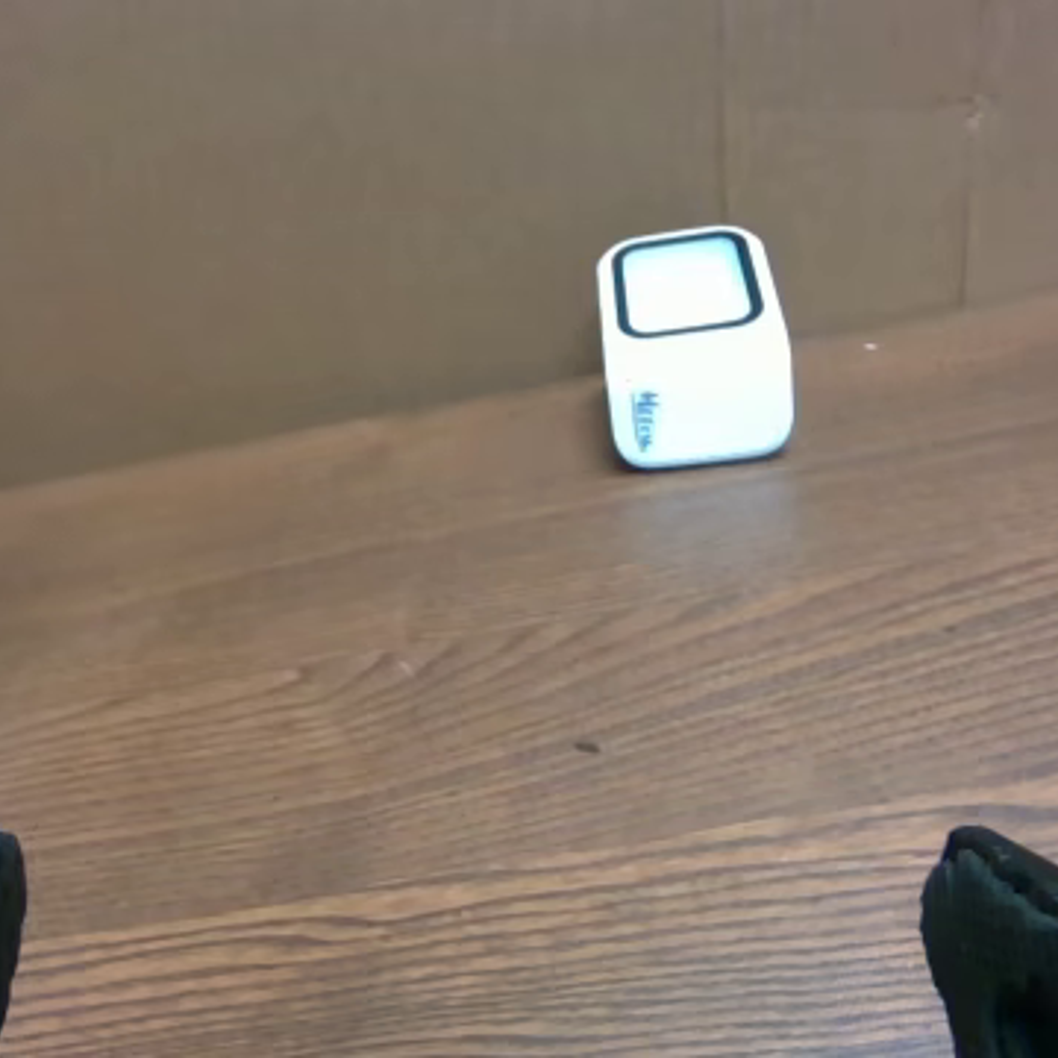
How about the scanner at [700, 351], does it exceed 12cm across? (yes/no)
No.
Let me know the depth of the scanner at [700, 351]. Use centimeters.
From the viewpoint of this photo, the scanner at [700, 351] is 47.1cm away.
